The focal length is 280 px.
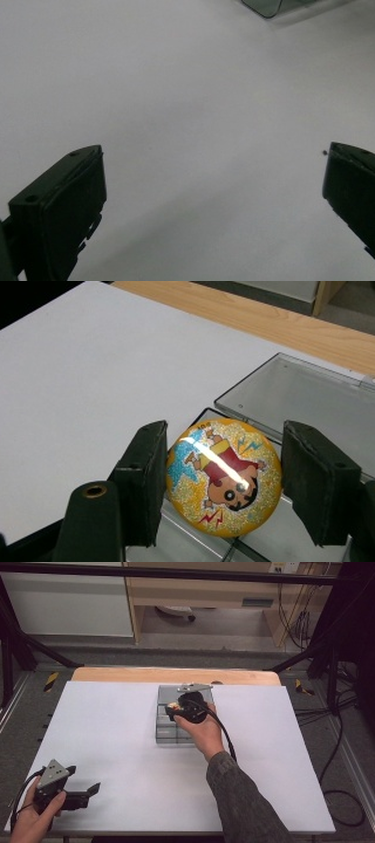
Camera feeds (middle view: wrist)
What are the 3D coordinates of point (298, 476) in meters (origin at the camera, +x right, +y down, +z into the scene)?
(0.033, 0.016, 0.080)

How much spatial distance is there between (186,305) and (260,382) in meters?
0.218

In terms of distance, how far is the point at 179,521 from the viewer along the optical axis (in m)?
0.191

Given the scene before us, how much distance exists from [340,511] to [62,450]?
0.231 meters

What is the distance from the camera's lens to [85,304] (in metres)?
0.396

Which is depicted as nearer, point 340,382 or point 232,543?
point 232,543

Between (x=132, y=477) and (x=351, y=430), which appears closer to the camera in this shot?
(x=132, y=477)

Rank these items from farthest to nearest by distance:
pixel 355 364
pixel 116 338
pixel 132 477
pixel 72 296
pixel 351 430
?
1. pixel 72 296
2. pixel 116 338
3. pixel 355 364
4. pixel 351 430
5. pixel 132 477

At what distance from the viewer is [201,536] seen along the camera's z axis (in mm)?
184

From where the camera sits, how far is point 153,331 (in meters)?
0.339

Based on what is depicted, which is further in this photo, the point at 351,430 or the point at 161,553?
the point at 351,430

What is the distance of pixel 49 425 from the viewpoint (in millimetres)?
266

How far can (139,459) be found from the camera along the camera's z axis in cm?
7.4

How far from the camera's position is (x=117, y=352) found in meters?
0.322

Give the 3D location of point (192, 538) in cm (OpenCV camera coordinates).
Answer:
(0.4, 7.8, 18.3)

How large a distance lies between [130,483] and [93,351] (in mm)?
292

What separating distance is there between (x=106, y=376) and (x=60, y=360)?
70 millimetres

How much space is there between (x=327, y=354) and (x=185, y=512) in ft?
0.970

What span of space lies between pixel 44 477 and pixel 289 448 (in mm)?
210

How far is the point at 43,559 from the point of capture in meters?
0.062

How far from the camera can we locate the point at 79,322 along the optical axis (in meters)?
0.371

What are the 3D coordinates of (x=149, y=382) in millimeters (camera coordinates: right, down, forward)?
(-38, -40, 285)

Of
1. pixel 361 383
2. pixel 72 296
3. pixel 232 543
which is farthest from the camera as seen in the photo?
pixel 72 296
